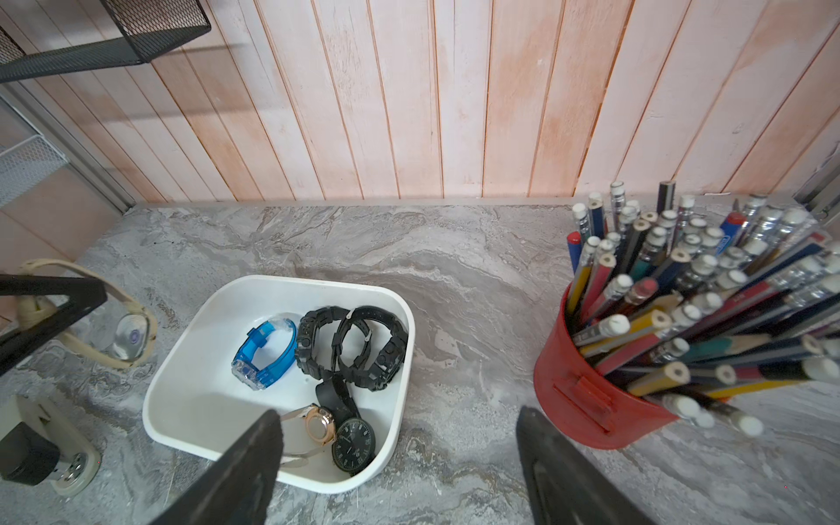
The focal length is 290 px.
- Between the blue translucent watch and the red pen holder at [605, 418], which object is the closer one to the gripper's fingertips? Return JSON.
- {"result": "red pen holder"}
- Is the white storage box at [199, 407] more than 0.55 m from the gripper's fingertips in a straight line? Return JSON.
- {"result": false}
